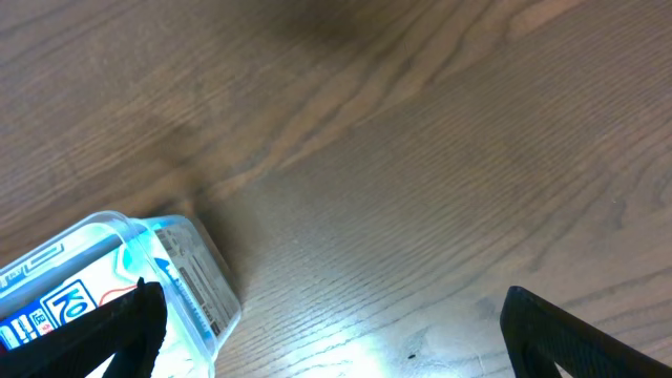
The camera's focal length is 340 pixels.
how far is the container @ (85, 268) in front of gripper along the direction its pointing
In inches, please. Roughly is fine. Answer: 6
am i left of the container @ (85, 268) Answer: no
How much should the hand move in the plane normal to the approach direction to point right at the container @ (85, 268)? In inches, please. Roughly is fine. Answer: 8 left, 4 down
